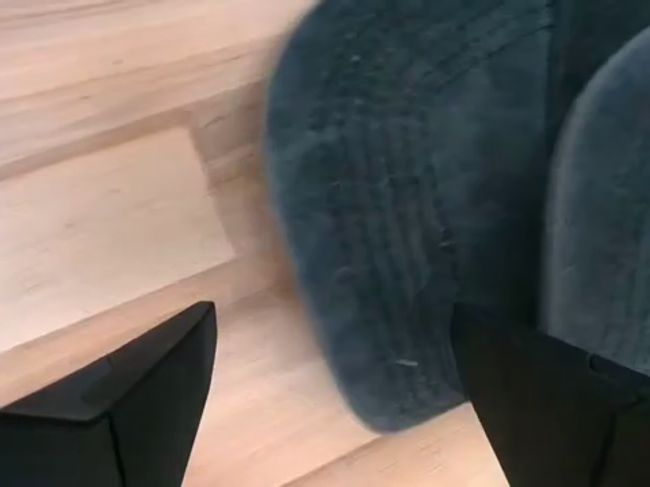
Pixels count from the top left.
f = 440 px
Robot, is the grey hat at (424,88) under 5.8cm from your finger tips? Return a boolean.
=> False
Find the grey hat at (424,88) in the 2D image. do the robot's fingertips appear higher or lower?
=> Lower
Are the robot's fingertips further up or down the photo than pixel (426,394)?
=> Up
